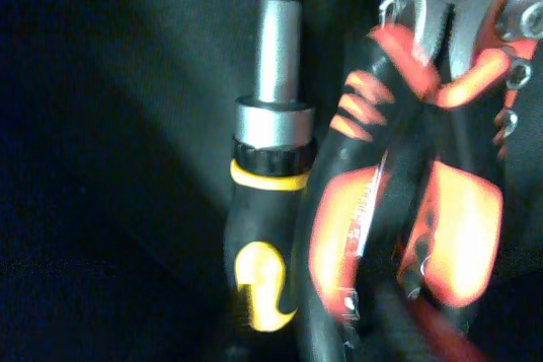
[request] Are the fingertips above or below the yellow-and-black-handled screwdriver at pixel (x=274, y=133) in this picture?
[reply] below
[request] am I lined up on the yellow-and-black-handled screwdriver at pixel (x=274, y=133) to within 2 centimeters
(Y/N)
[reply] N
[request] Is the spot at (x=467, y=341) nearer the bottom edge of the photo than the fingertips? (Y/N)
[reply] Y
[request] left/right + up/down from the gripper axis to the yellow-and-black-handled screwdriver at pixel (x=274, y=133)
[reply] left by 1.2 centimeters / up by 4.5 centimeters
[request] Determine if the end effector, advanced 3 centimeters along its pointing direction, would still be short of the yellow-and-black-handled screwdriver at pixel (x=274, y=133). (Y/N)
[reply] N
